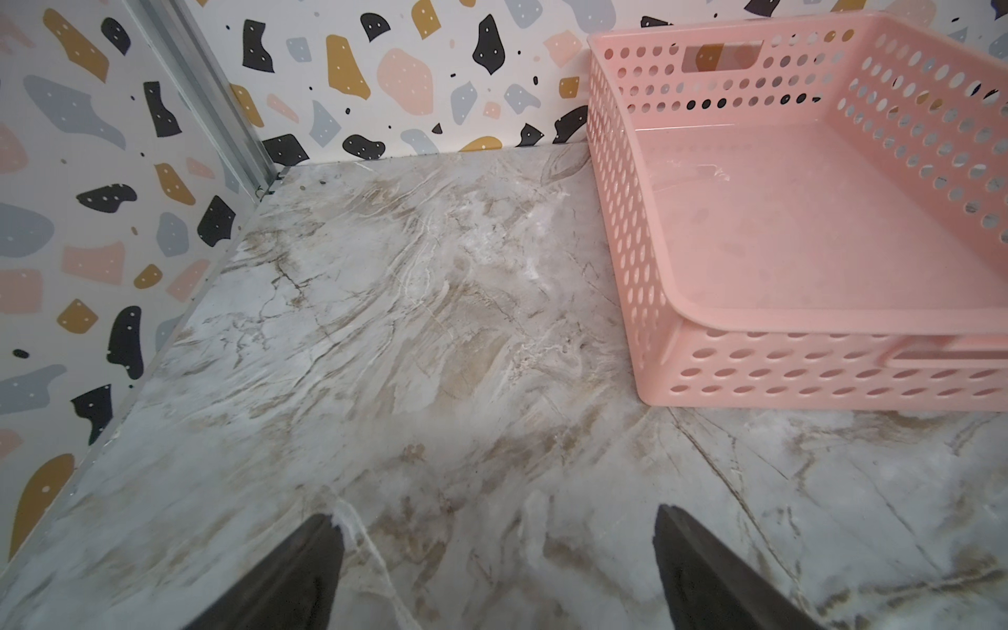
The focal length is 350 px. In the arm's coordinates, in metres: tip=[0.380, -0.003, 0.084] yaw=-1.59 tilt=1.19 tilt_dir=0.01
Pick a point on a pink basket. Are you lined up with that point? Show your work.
Pink basket: pixel (799, 147)
Where the gripper would land, going straight down: (510, 573)
Error right in the image ≈ 0.277 m
Error up in the image ≈ 0.307 m
Image right, in the arm's axes = (cos(yaw), sin(yaw)) = (cos(-1.59), sin(-1.59)) = (-0.019, -1.000)
Image up, in the arm's axes = (-sin(yaw), cos(yaw)) = (1.000, -0.019)
Move = error right * image right + error up * image up = 0.277 * (-0.019, -1.000) + 0.307 * (1.000, -0.019) = (0.302, -0.283) m
Target = tip + move = (0.380, -0.003) + (0.302, -0.283) = (0.682, -0.286) m
Length of the move = sqrt(0.302^2 + (-0.283)^2) = 0.414 m
Lined up (within 0.02 m)? 0.414 >= 0.02, so no
